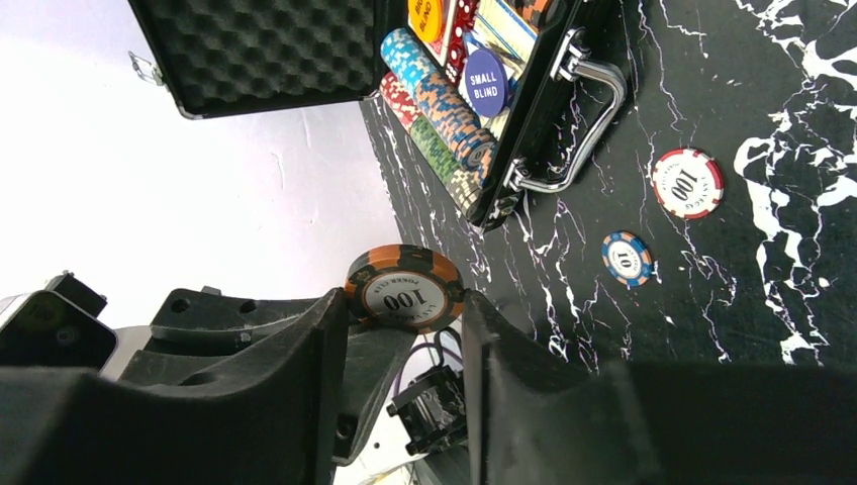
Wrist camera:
In the left-right direction, how far is the blue-white chip @ 626,255 from the fingers, in cm? No need to be exact. Don't use digits.
=> right fifteen centimetres
Is the red-and-white chip @ 685,172 less than 50 centimetres from where the fingers end? True or false?
=> true
Tool tip moves 4 centimetres along its heading. Still short of the blue-white chip @ 626,255 afterwards? True or false?
=> true
Along the line the hand is pointing, how far ahead of the fingertips does the case handle @ 572,66 lie, in cm? No need to be exact. Don't use digits.
=> fifteen centimetres
